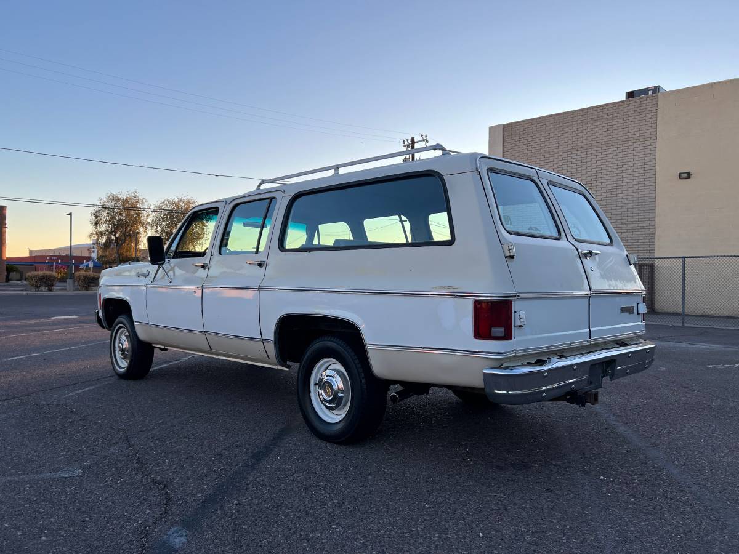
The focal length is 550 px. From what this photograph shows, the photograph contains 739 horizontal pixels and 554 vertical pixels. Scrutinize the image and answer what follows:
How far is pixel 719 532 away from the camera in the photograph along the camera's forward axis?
9.59 ft

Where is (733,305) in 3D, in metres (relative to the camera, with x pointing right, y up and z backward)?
(10.52, -0.83, -15.92)

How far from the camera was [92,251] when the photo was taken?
4638 cm

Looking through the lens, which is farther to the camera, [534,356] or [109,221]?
[109,221]

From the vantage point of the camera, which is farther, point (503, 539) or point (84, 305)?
point (84, 305)

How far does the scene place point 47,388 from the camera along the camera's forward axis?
638 centimetres

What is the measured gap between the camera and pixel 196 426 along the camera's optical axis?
191 inches

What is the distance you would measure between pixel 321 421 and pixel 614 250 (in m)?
2.89

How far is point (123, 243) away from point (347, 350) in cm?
5579

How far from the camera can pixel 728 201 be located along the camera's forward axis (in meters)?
16.2

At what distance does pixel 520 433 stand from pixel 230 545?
273 centimetres

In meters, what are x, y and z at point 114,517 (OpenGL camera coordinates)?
(-1.43, -1.35, -3.10)

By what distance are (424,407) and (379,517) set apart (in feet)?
8.14

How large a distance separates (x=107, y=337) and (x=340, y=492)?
373 inches

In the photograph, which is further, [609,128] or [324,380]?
[609,128]

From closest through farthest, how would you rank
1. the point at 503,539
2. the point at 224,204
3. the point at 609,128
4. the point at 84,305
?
the point at 503,539, the point at 224,204, the point at 609,128, the point at 84,305

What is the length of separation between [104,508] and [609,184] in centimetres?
1868

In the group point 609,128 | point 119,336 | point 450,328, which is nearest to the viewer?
point 450,328

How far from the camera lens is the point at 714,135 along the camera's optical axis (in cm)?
1652

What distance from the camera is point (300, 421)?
5016 millimetres

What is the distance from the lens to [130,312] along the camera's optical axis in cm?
695

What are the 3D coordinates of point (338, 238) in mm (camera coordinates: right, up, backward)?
(-256, 317, -4547)

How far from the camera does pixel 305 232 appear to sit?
189 inches
